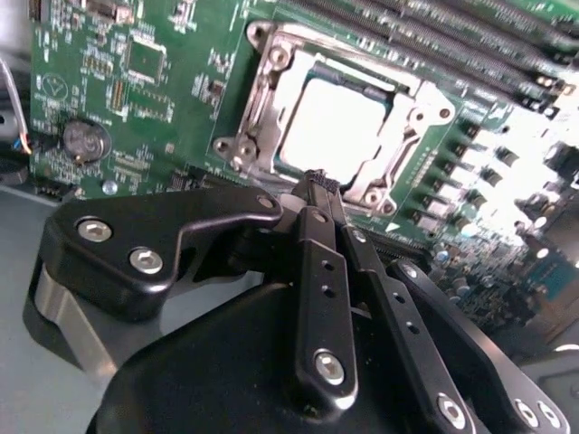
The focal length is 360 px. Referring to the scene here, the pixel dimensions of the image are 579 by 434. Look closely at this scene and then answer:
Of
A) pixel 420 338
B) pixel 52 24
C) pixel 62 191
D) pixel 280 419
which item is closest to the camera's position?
pixel 280 419

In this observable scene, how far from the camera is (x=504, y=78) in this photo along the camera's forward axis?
0.159 m

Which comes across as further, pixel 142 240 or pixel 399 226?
pixel 399 226

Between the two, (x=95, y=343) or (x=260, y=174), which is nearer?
(x=95, y=343)

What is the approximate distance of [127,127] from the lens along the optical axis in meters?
0.181

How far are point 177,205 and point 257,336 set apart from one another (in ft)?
0.131

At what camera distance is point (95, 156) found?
183 millimetres

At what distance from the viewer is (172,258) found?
75mm

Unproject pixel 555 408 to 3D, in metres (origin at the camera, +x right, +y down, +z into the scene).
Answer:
(0.065, 0.047, 0.086)

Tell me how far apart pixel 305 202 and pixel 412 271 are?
0.045 meters

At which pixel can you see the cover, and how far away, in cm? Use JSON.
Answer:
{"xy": [348, 122], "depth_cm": 16.7}

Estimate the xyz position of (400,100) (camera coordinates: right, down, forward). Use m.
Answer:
(0.051, -0.052, 0.162)

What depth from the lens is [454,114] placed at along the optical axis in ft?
0.560

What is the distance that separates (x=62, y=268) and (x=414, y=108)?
15.2cm

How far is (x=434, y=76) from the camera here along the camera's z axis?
0.529 ft

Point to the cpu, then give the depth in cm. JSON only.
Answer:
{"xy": [329, 126], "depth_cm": 16.8}

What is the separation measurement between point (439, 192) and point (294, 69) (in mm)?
95

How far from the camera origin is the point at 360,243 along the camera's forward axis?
0.121 meters

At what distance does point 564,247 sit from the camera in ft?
0.612
